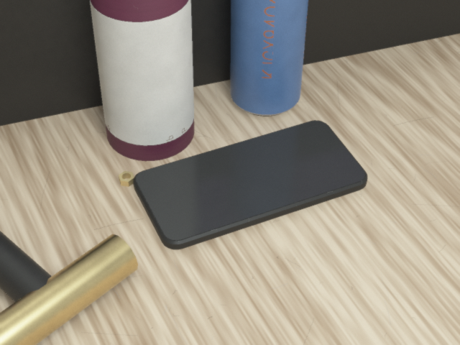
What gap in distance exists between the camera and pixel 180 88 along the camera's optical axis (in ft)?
1.864

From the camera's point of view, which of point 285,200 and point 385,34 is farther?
point 385,34

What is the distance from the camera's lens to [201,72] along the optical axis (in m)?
0.653

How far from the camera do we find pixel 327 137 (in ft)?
1.989

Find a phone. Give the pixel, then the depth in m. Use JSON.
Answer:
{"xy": [247, 183], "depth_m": 0.573}

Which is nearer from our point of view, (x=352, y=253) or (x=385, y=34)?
(x=352, y=253)

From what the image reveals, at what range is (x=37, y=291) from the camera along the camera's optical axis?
0.484 meters

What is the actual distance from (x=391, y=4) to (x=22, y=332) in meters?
0.380

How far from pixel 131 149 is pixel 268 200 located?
0.343 feet

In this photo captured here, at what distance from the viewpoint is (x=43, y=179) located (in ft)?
1.922

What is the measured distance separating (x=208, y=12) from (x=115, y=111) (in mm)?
104

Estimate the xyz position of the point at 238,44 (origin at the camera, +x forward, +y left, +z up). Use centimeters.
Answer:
(59.7, -0.6, 8.9)

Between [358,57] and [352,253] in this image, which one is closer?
[352,253]

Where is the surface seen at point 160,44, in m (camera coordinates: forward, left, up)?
(0.534, 0.043, 0.080)

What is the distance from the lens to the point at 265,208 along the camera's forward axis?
1.826 ft

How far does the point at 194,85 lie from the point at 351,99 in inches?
4.73

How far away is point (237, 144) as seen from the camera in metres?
0.600

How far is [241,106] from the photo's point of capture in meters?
0.633
